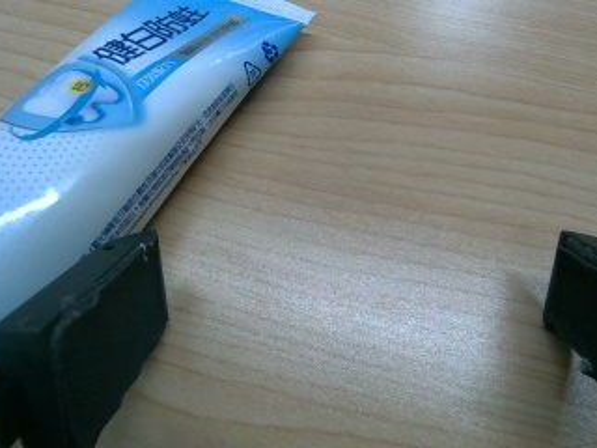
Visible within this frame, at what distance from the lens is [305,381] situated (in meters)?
0.09

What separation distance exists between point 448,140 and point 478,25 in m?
0.06

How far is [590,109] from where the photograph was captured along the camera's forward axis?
0.12 metres

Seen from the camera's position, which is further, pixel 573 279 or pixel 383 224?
pixel 383 224

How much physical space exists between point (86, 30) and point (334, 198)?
11.4 cm

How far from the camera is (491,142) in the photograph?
120 millimetres

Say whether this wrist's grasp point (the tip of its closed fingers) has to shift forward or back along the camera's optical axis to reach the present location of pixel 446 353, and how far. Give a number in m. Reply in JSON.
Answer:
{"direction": "back", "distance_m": 0.017}

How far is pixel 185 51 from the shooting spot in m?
0.12

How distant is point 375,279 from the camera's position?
103 mm

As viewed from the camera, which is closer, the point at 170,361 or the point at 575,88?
the point at 170,361

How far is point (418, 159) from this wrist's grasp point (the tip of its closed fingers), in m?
0.03

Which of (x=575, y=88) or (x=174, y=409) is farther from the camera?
(x=575, y=88)

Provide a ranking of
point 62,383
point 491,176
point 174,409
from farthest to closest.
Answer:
point 491,176, point 174,409, point 62,383

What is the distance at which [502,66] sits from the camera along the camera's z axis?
134 mm

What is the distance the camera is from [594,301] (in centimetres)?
7.0

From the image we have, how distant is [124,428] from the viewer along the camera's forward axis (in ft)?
0.30

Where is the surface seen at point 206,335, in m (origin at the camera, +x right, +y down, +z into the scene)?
(-0.022, 0.027, 0.100)

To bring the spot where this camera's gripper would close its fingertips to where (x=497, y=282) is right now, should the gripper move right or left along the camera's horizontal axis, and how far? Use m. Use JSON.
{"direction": "right", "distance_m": 0.037}

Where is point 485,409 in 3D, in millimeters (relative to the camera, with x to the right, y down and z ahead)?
(42, 42, 89)

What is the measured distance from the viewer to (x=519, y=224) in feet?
0.35

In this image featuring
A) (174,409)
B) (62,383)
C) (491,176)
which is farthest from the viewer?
(491,176)

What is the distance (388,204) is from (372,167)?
1.3 centimetres

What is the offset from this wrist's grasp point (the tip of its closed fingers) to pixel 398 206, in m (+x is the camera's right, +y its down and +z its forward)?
(0.014, -0.011, 0.001)

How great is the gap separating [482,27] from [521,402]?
12.5cm

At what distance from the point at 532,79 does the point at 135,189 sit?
128 millimetres

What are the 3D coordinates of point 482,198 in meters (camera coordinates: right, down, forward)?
(0.052, -0.007, 0.112)

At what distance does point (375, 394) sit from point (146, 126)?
3.26 inches
